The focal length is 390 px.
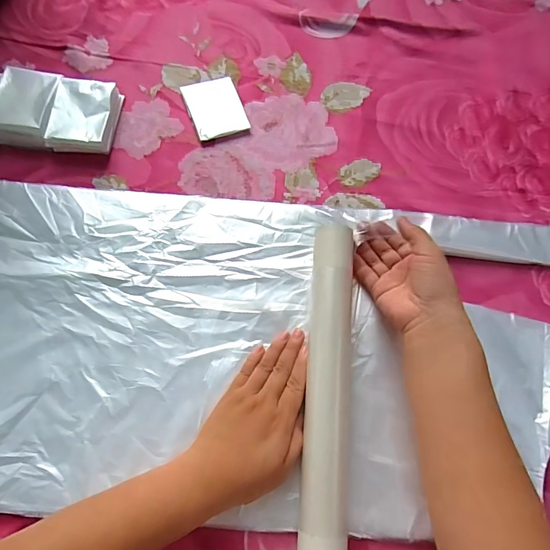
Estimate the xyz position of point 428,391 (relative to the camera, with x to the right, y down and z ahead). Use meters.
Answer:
(0.122, 0.092, 0.312)

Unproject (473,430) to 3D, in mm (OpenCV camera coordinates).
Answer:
(147, 115, 291)

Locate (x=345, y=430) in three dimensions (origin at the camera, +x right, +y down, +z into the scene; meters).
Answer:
(0.062, 0.135, 0.342)

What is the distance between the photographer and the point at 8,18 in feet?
1.672

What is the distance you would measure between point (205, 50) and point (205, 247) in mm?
281

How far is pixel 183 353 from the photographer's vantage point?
37.9cm

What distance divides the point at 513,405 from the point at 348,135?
0.338 m

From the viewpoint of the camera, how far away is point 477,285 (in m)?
0.415

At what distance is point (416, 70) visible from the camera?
0.510 meters

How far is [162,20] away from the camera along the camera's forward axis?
526 millimetres

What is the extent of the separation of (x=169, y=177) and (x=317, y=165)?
17.2 centimetres

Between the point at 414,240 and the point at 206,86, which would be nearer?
the point at 414,240

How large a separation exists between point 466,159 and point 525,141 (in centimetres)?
8.0

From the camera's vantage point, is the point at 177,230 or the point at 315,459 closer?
the point at 315,459

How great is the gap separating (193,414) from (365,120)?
0.387m

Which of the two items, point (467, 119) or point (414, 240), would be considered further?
point (467, 119)

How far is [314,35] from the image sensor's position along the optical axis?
524mm

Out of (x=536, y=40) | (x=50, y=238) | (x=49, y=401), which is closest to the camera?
(x=49, y=401)

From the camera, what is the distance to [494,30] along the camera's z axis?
0.536 metres

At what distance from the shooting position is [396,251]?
0.406m

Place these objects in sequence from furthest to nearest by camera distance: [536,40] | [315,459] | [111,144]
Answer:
1. [536,40]
2. [111,144]
3. [315,459]

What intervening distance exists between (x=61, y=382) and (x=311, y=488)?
247 millimetres

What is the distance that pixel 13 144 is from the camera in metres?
0.452
